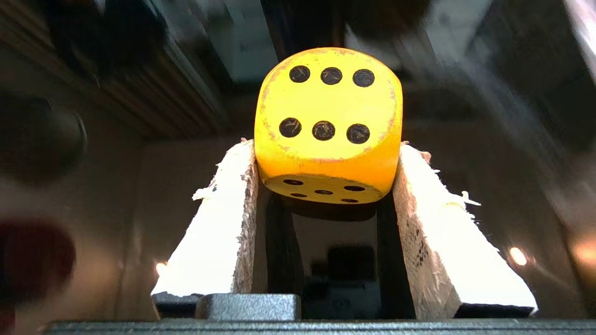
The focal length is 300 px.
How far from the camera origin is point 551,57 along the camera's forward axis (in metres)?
0.14

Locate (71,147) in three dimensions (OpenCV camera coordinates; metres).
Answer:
(-0.131, -0.013, 0.172)

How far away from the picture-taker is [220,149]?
0.509 feet

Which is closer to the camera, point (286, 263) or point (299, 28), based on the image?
point (286, 263)

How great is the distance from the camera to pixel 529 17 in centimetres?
15.5

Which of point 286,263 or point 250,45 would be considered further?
point 250,45

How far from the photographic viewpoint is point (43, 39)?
0.21 meters

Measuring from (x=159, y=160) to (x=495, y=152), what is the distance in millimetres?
165

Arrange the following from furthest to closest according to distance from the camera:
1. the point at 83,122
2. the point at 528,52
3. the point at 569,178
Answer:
the point at 83,122 → the point at 528,52 → the point at 569,178

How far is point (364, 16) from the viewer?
173 mm

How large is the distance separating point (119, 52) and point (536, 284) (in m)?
0.25

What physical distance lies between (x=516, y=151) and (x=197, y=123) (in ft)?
0.52

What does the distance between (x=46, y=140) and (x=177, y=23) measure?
0.351 feet

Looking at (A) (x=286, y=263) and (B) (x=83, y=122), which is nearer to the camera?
(A) (x=286, y=263)

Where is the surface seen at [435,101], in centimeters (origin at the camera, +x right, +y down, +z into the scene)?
(6.8, -3.4, 14.6)

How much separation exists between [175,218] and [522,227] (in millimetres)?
155

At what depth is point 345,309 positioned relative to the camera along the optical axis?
125 millimetres

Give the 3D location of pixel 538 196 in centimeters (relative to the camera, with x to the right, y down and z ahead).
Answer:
(10.3, 1.1, 12.5)

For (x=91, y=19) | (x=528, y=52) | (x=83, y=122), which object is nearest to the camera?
(x=528, y=52)

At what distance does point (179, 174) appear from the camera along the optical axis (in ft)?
0.50

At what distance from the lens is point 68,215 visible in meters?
0.16

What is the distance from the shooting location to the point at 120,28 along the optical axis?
19.9cm

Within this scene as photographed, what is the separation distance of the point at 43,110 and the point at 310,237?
185 mm
